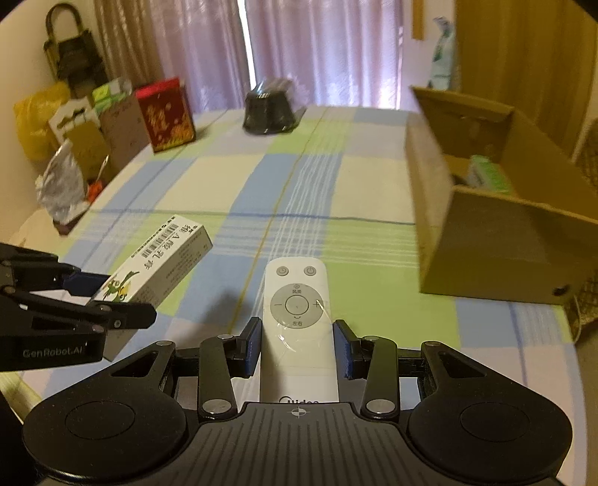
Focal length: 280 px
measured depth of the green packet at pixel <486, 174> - 316 millimeters
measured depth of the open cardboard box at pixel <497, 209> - 174 millimeters
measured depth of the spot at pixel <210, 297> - 291 millimeters
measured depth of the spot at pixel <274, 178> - 436 millimeters
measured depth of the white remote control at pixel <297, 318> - 142 millimeters
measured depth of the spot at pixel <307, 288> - 154 millimeters
